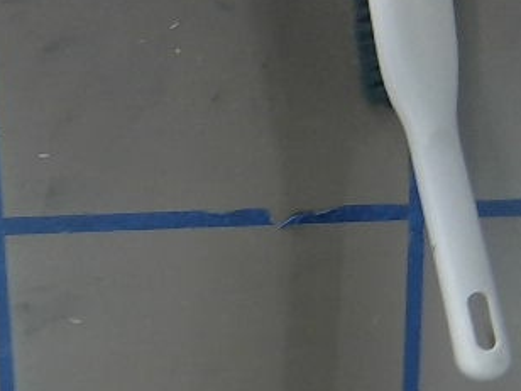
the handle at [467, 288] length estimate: 0.120 metres
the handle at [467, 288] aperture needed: 0.023 metres
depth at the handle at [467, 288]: 0.369 metres
